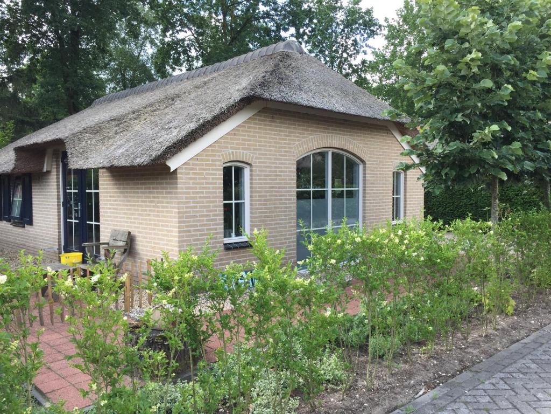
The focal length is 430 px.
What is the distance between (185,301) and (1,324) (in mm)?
1023

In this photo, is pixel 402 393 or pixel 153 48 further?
pixel 153 48

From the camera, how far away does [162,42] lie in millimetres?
23016

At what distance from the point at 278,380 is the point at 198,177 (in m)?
4.20

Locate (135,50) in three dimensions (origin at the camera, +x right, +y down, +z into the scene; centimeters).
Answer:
(-1036, -1159, 3181)

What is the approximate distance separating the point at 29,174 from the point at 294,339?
10947mm

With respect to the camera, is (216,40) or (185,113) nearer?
(185,113)

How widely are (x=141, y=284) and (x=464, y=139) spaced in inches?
181

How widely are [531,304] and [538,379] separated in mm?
2691

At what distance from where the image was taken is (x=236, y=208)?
755 centimetres

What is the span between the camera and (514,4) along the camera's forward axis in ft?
18.1

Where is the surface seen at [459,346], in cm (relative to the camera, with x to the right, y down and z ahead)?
(206, 156, 480)

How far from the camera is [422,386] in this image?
3826 millimetres

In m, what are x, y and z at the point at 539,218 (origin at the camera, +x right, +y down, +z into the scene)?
(3.72, 0.16, 6.05)

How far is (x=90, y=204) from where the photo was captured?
30.5 ft

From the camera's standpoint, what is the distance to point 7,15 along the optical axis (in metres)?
17.8

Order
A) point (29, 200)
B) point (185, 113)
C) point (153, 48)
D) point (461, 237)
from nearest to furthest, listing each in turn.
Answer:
1. point (461, 237)
2. point (185, 113)
3. point (29, 200)
4. point (153, 48)

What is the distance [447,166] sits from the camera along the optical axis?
229 inches

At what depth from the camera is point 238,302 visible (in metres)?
2.96

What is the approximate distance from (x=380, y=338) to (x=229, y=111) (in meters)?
4.17

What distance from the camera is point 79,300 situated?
2629mm

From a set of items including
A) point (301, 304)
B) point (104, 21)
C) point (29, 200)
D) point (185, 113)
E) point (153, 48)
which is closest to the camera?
point (301, 304)

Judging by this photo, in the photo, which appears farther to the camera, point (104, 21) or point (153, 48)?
point (153, 48)
